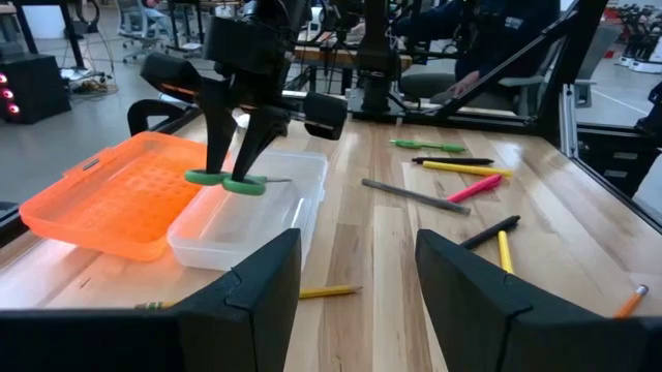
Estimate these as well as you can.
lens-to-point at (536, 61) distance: 0.689 metres.
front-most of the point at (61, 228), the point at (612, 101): The point at (61, 228).
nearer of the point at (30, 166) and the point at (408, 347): The point at (408, 347).
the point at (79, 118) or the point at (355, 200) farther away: The point at (79, 118).
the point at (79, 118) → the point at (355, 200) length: 3.539 metres.
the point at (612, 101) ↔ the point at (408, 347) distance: 4.354 metres.
